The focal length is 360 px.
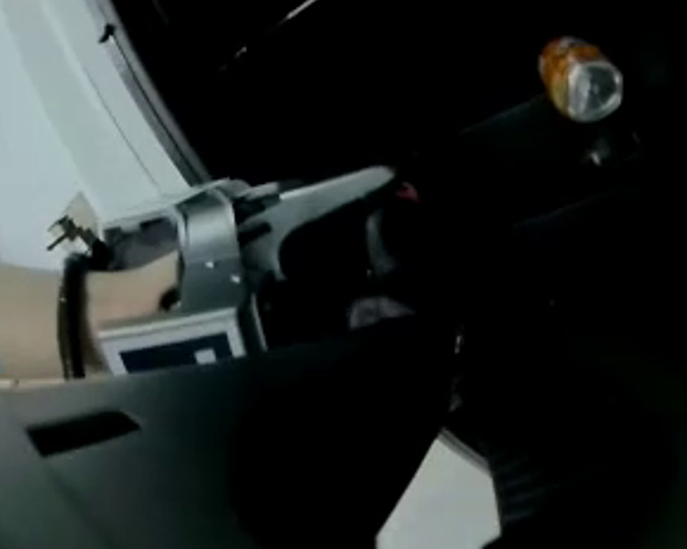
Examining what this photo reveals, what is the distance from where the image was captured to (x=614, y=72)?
182 millimetres

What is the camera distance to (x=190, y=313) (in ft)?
0.467

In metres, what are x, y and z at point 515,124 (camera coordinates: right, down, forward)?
(0.201, -0.171, 0.364)

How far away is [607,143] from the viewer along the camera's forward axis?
0.734 feet

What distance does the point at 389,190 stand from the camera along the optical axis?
0.210 meters

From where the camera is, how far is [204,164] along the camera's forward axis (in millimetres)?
281

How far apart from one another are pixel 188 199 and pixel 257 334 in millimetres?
86

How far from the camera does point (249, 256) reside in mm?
201

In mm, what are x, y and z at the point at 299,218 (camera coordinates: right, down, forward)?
(-24, -29, 202)

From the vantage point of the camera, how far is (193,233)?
178 millimetres

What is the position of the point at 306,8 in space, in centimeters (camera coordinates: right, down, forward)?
(-4.4, -21.1, 24.6)

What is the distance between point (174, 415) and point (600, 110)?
0.302 m

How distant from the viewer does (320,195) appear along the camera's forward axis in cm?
20.2

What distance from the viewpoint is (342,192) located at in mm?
203
